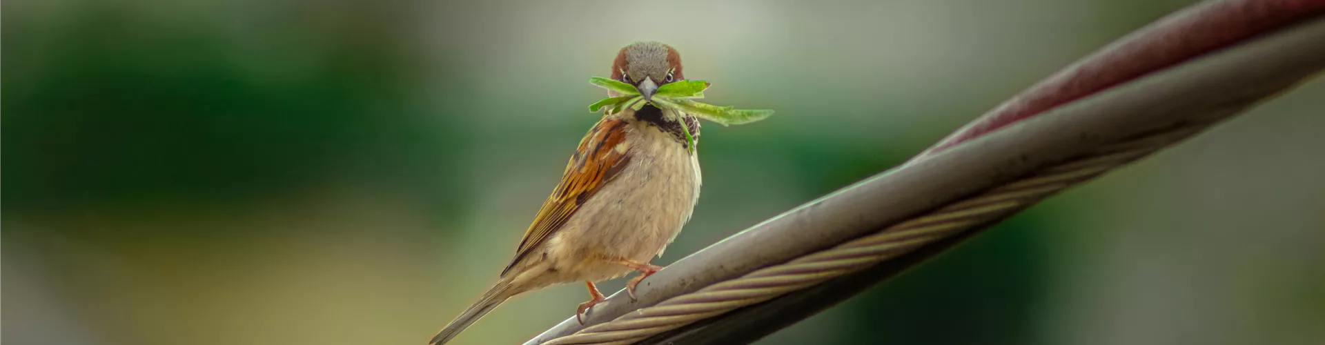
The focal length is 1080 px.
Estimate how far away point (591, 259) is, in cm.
52.1
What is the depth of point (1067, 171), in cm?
32.1
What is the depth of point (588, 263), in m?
0.523
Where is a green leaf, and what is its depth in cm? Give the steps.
Pixel: (713, 112)
Opposite edges: (653, 103), (771, 114)
Size in the image = sqrt((771 - 653)^2 + (114 - 103)^2) = 119 px
Actual size ≈ 4.4 cm
Depth = focal length * actual size / size in the image = 1080 * 4.4 / 119 = 39.9 cm
